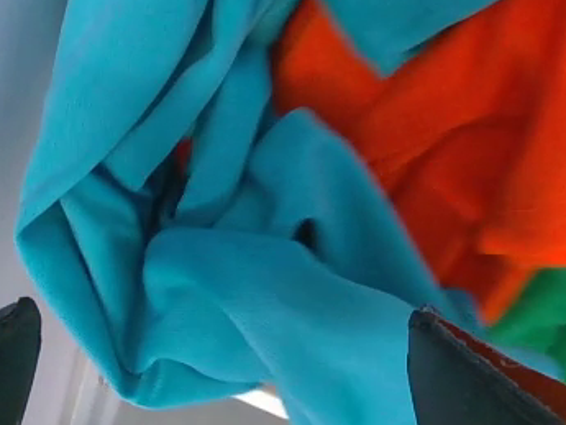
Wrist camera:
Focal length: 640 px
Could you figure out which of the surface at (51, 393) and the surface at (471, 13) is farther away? the surface at (51, 393)
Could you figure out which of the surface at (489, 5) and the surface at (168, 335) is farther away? the surface at (168, 335)
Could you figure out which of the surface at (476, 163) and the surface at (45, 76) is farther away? the surface at (45, 76)
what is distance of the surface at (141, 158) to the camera ~195 mm
